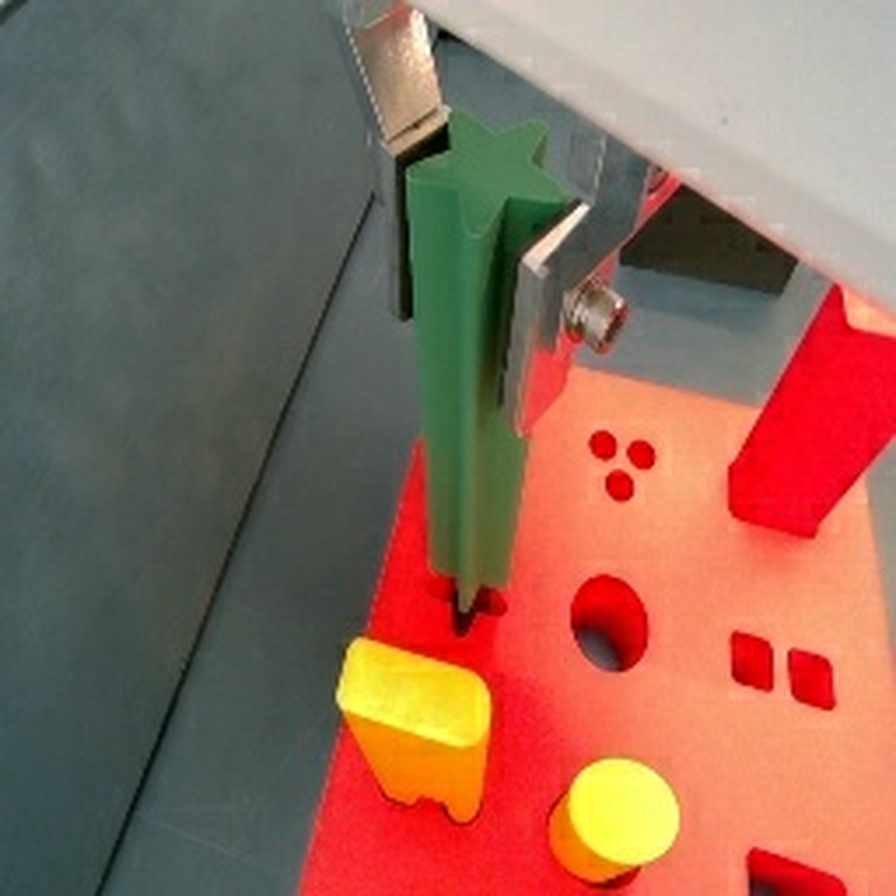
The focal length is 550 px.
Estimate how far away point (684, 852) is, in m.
0.211
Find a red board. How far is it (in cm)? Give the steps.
Position in the image: (754, 631)
Opposite edges: (369, 633), (883, 633)
Apparent size = 883 − 369 = 514 px
Physical size ≈ 23.3 cm
Distance = focal length × physical size ÷ apparent size = 550 × 23.3 ÷ 514 = 24.9 cm
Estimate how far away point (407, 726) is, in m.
0.140
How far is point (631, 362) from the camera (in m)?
0.382
